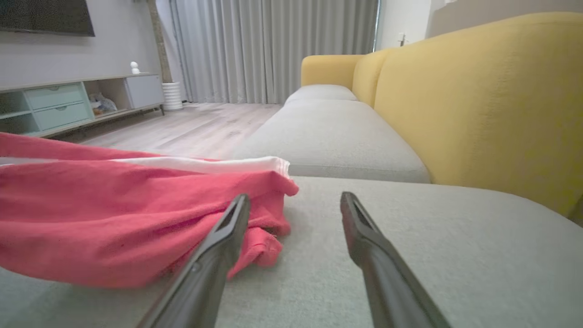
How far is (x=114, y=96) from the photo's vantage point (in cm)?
230.1

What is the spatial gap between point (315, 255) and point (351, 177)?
14.65 inches

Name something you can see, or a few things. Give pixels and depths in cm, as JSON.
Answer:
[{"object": "red garment", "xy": [113, 218], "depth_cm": 17.7}]

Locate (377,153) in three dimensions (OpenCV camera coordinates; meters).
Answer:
(0.235, -0.080, 0.617)

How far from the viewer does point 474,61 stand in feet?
1.580

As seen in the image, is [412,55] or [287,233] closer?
[287,233]

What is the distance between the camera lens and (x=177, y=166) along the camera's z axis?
229 millimetres

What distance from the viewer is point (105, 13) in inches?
88.89

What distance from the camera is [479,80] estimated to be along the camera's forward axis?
46.1 cm

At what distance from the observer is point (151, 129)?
7.241 feet

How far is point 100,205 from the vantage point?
191 mm

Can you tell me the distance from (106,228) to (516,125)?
662 millimetres

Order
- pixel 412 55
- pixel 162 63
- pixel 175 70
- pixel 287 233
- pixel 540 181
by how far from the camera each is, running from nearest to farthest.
pixel 287 233 < pixel 540 181 < pixel 412 55 < pixel 162 63 < pixel 175 70

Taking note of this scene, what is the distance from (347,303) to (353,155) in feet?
1.511

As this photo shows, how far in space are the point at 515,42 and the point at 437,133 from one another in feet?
0.810

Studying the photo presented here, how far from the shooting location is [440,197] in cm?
36.3

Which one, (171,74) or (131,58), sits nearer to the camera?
(131,58)

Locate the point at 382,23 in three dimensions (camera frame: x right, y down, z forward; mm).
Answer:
(1080, -1884, 2616)
